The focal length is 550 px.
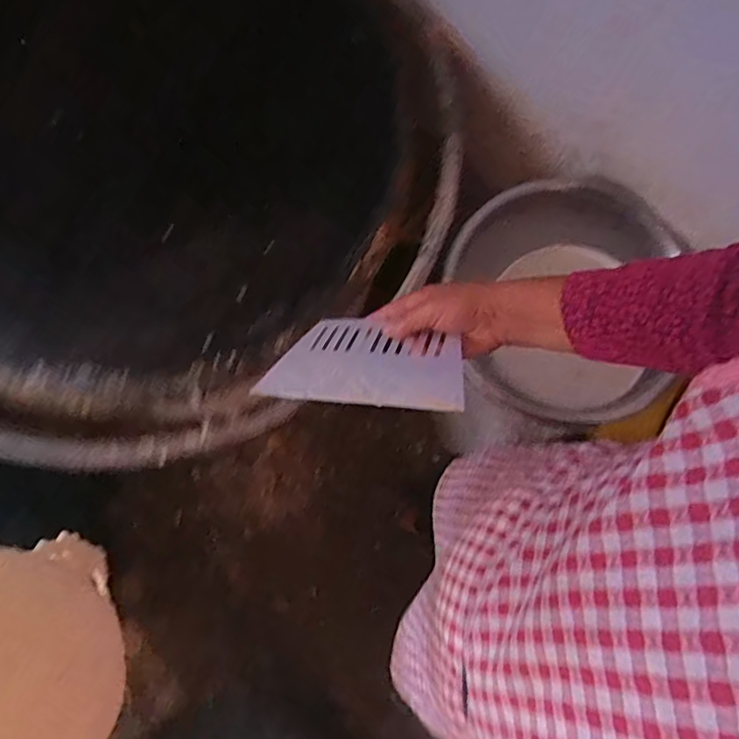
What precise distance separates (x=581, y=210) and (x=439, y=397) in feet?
1.19

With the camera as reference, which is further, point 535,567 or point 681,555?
point 535,567

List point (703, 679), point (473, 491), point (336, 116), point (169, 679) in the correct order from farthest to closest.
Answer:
point (169, 679) > point (336, 116) > point (473, 491) > point (703, 679)

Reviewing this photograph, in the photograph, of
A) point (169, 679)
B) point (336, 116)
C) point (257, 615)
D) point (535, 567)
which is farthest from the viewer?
point (257, 615)

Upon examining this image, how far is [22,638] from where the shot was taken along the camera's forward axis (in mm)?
203

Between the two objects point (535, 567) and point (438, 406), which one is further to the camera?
point (438, 406)

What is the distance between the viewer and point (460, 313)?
478 millimetres

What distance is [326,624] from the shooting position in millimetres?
1204

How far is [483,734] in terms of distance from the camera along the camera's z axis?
0.33 m

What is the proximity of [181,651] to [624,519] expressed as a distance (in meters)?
1.12

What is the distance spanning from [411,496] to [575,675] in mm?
999

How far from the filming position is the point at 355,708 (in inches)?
44.54

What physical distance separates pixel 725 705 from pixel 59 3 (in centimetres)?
90.7

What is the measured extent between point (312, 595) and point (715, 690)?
1.12 metres

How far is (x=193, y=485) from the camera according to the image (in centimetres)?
122.9

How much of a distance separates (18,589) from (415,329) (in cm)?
35.9

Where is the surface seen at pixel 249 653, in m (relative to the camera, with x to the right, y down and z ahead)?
(-0.251, 0.597, 1.156)

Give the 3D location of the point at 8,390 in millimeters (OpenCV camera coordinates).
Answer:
(-370, 22, 564)

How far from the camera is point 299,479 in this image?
4.131ft

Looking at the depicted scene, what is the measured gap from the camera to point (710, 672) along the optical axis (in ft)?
0.65

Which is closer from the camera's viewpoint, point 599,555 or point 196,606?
point 599,555

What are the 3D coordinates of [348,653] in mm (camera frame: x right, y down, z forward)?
(-46, 613, 1187)

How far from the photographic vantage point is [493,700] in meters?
0.32
